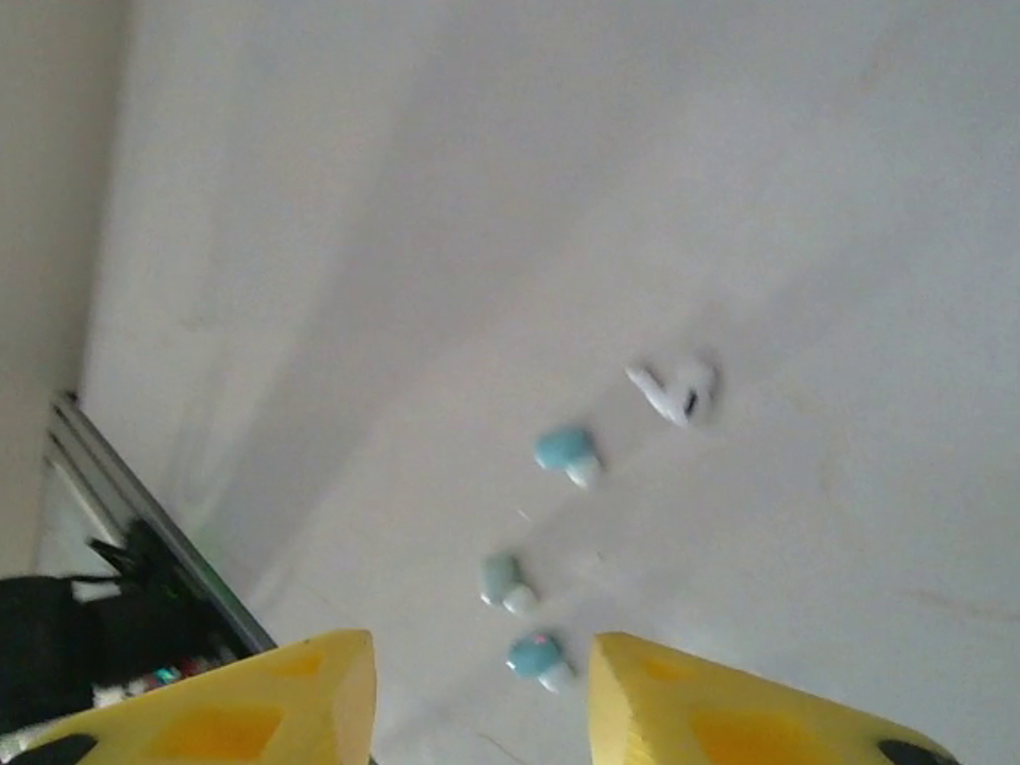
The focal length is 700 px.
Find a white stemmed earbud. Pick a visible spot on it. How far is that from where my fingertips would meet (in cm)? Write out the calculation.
Where the fingertips would meet: pixel (482, 663), depth ≈ 9.4 cm
White stemmed earbud: pixel (669, 389), depth ≈ 23.9 cm
Ahead = object depth - fingertip depth = 23.9 - 9.4 = 14.5 cm
Right of the fingertips ≈ 6.6 cm
Down from the fingertips ≈ -4.2 cm
Total distance = √(ahead² + right² + down²) = √(14.5² + 6.6² + (-4.2)²) = 16.5 cm
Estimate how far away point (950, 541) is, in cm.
18.8
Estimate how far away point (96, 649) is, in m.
0.42
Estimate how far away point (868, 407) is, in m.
0.20
